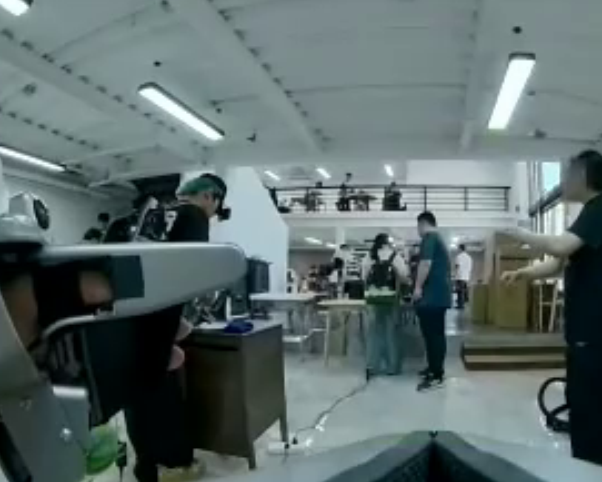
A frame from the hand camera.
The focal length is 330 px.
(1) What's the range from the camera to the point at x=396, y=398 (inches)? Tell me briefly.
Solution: Relative to the camera, the point at x=396, y=398 sits at a depth of 101.2 inches.
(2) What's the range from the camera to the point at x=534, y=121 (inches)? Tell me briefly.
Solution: Relative to the camera, the point at x=534, y=121 sits at a depth of 123.6 inches.
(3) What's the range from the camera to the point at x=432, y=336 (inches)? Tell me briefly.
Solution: Relative to the camera, the point at x=432, y=336 sits at a depth of 111.8 inches.
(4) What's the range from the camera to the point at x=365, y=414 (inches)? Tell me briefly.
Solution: Relative to the camera, the point at x=365, y=414 sits at a depth of 91.2 inches.
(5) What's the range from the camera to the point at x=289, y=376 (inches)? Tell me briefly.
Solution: Relative to the camera, the point at x=289, y=376 sits at a depth of 134.1 inches.
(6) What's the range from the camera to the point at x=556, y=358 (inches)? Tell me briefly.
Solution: Relative to the camera, the point at x=556, y=358 sits at a depth of 113.5 inches.
